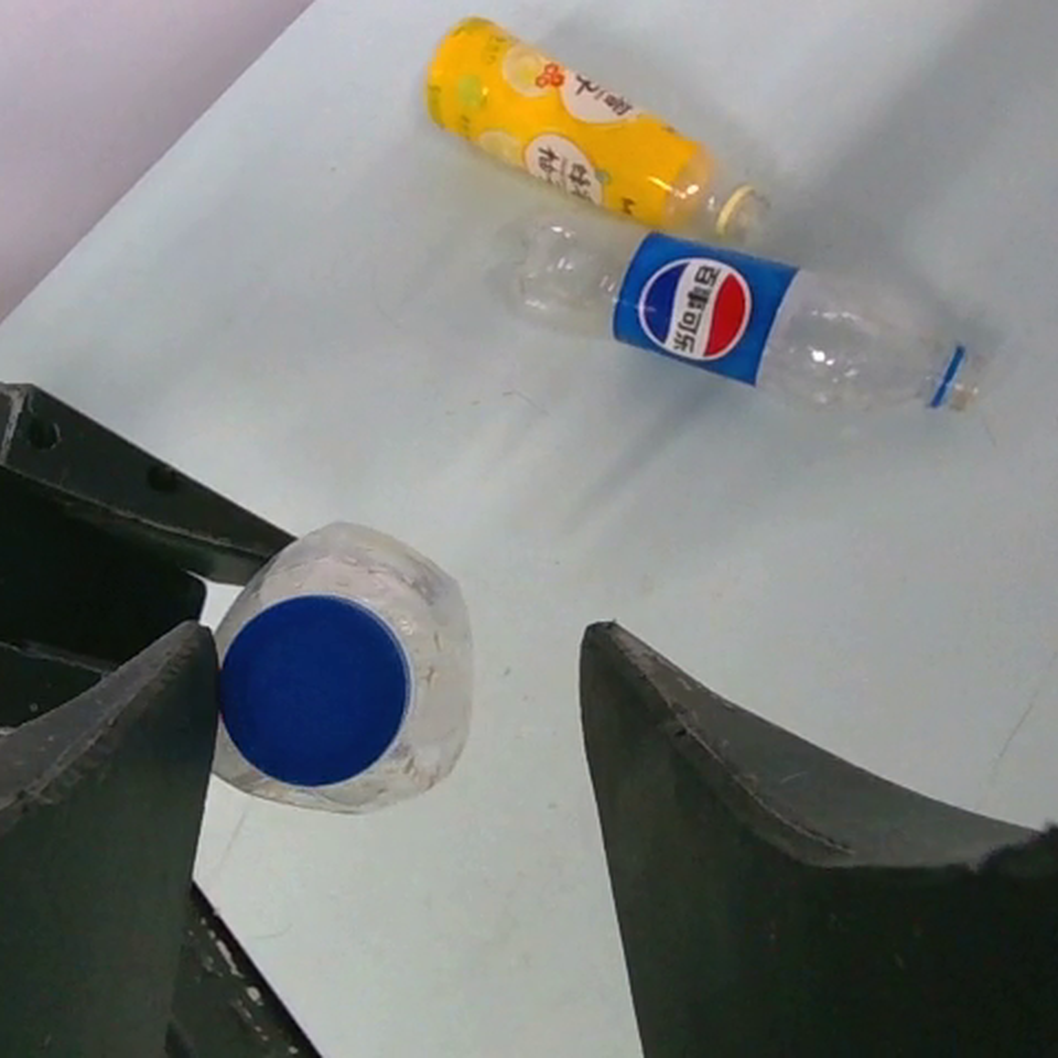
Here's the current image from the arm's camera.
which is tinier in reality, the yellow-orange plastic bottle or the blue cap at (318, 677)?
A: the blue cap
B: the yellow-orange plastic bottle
A

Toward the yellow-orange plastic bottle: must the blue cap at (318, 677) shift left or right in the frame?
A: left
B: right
B

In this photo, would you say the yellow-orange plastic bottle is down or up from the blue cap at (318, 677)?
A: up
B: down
A

